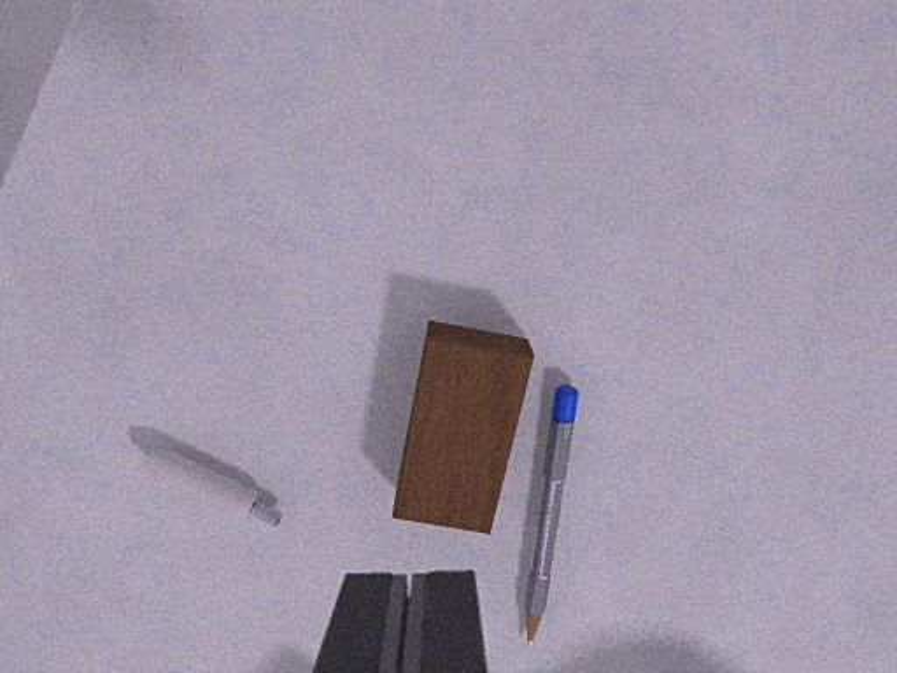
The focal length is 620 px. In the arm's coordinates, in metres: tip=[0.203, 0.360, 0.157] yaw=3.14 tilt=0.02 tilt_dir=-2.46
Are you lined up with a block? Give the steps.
Block: pixel (461, 426)
Spot straight below the gripper: (428, 391)
Offset right in the image ≈ 0.010 m
Offset up in the image ≈ -0.012 m
Image right, in the arm's axes = (cos(yaw), sin(yaw)) = (cos(3.14), sin(3.14)) = (-1.000, 0.002)
Image up, in the arm's axes = (-sin(yaw), cos(yaw)) = (-0.002, -1.000)
Move = offset right × image right + offset up × image up = 0.010 × (-1.000, 0.002) + (-0.012) × (-0.002, -1.000) = (-0.010, 0.012) m
Target = tip + move = (0.203, 0.360) + (-0.010, 0.012) = (0.193, 0.372) m
Length of the move = √((-0.010)² + 0.012²) = 0.016 m
Lined up (within 0.02 m)? 0.016 < 0.02, so yes
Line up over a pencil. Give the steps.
Pencil: pixel (549, 505)
Spot straight below the gripper: (428, 391)
Offset right in the image ≈ 0.039 m
Offset up in the image ≈ -0.049 m
Image right, in the arm's axes = (cos(yaw), sin(yaw)) = (cos(3.14), sin(3.14)) = (-1.000, 0.002)
Image up, in the arm's axes = (-sin(yaw), cos(yaw)) = (-0.002, -1.000)
Move = offset right × image right + offset up × image up = 0.039 × (-1.000, 0.002) + (-0.049) × (-0.002, -1.000) = (-0.039, 0.049) m
Target = tip + move = (0.203, 0.360) + (-0.039, 0.049) = (0.164, 0.409) m
Length of the move = √((-0.039)² + 0.049²) = 0.063 m
Lined up already (within 0.02 m)? 0.063 ≥ 0.02, so no
